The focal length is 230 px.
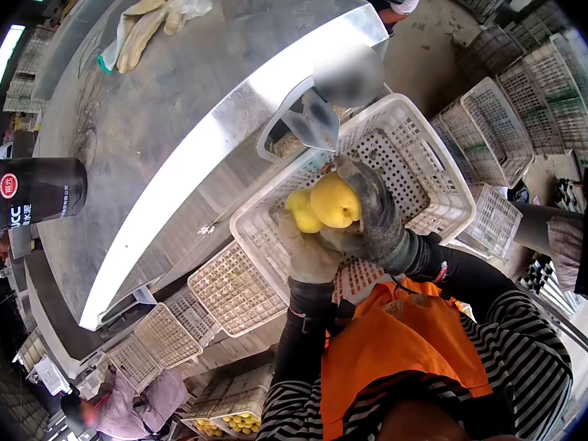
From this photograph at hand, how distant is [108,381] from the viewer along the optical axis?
0.777 meters

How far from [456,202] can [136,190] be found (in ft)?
2.230

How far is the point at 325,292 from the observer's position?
1.075 ft

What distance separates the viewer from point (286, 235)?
0.313m

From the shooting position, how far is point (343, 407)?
0.564 ft

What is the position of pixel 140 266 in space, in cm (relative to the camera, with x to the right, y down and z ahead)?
(-74.4, 21.8, 89.5)

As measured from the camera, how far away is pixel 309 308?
12.84 inches

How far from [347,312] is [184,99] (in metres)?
0.375

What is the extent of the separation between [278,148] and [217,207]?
0.703ft

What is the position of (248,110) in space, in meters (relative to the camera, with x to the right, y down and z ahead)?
(-0.046, -0.112, 0.208)

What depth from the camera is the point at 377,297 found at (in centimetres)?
44.7

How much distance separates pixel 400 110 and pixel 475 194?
79.3 centimetres

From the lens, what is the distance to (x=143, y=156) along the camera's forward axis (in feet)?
0.706

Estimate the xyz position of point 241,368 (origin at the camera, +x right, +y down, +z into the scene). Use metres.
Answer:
(-0.445, 1.263, 1.596)

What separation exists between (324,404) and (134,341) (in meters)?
1.405

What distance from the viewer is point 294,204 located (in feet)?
1.040

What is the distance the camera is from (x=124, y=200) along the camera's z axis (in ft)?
0.758

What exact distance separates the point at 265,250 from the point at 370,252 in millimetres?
354
